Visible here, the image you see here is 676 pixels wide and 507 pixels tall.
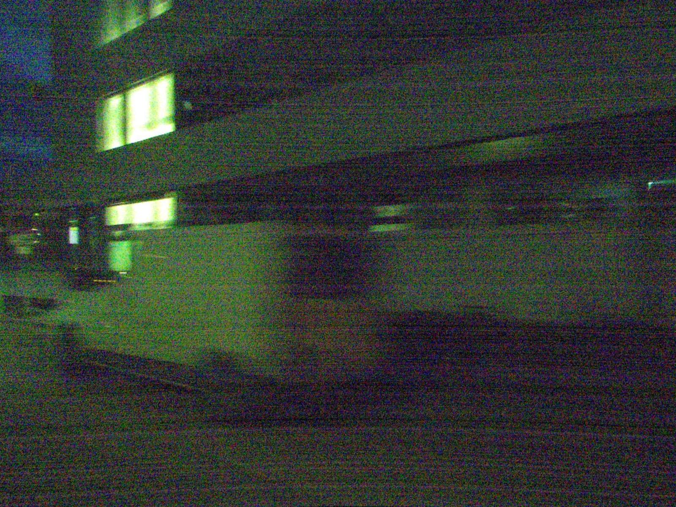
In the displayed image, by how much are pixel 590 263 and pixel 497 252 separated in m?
1.60

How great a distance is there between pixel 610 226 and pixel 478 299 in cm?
263

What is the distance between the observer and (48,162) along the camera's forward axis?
20337 mm

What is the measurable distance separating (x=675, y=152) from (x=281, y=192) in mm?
8316

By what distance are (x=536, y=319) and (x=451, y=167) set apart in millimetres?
3180

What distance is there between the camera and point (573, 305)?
727cm

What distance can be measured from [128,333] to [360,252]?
112 inches

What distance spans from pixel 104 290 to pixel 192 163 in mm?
7373

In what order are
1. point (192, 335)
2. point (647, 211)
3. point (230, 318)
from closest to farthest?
point (230, 318), point (192, 335), point (647, 211)

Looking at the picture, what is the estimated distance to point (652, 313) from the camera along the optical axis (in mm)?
6245

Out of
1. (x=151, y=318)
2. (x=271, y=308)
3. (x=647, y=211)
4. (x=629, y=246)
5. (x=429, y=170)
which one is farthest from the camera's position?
(x=429, y=170)

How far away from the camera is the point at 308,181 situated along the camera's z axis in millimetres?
9740

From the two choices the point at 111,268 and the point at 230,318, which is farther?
the point at 111,268

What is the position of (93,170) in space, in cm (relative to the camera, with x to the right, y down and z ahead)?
(-864, -281, 1502)

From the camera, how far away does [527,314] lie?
7.75 m

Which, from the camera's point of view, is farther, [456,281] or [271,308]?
[456,281]

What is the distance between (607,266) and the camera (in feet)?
22.9

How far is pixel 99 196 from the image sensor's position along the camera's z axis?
14766 mm

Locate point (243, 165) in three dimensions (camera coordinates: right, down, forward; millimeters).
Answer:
(-2387, -2148, 10707)

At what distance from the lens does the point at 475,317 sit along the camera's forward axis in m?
7.56

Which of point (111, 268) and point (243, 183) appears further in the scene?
point (243, 183)

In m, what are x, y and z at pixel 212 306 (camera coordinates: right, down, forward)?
(-1.22, 0.50, 4.09)

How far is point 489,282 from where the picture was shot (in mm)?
8155
